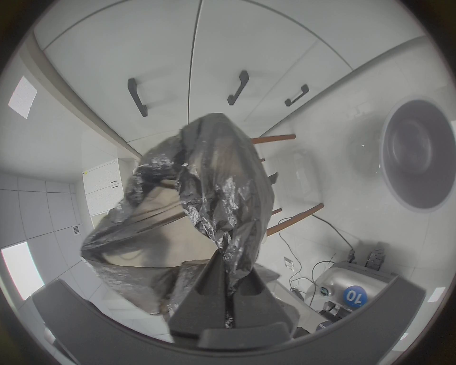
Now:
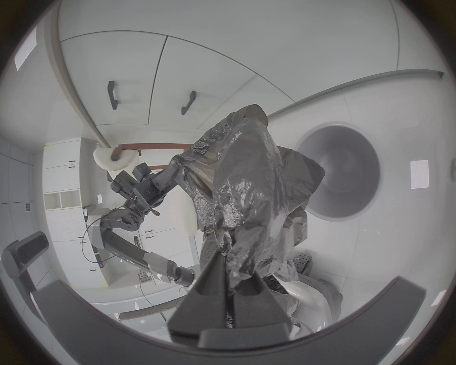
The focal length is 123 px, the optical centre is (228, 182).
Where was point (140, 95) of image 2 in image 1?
[174, 89]
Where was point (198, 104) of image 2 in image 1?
[249, 88]
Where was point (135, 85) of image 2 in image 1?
[166, 77]
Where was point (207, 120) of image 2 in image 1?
[256, 107]
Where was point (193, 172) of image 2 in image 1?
moved
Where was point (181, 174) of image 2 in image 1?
moved
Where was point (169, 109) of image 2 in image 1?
[212, 102]
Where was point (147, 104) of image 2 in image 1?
[184, 101]
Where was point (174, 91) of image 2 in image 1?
[219, 75]
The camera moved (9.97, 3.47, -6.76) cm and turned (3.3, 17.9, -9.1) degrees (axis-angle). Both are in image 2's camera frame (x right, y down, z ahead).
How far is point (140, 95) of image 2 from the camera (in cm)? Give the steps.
Same point in image 1: (174, 89)
Lens distortion: too large to triangulate
Depth ≈ 25.3 cm
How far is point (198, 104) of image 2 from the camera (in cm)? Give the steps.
Same point in image 1: (249, 88)
Lens distortion: too large to triangulate
Depth ≈ 36.3 cm
